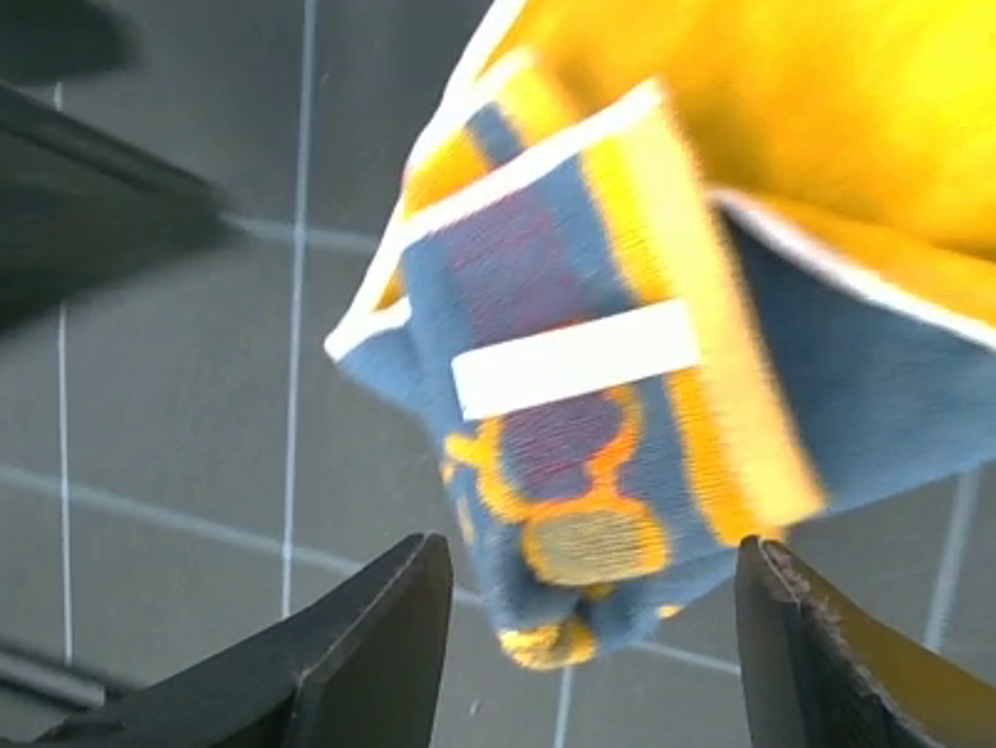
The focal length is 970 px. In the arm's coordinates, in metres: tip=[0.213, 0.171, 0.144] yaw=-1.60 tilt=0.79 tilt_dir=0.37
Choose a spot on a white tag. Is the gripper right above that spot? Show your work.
White tag: pixel (615, 350)
Spot straight below the gripper: (717, 479)
Gap right in the image ≈ -0.023 m
Gap up in the image ≈ 0.028 m
Image right, in the arm's axes = (cos(yaw), sin(yaw)) = (cos(-1.60), sin(-1.60)) = (-0.029, -1.000)
Image up, in the arm's axes = (-sin(yaw), cos(yaw)) = (1.000, -0.029)
Move = gap right × image right + gap up × image up = -0.023 × (-0.029, -1.000) + 0.028 × (1.000, -0.029) = (0.029, 0.022) m
Goal = tip + move = (0.213, 0.171) + (0.029, 0.022) = (0.242, 0.193) m
Distance to move = √(0.029² + 0.022²) = 0.036 m
Lined up (within 0.02 m)? 0.036 ≥ 0.02, so no
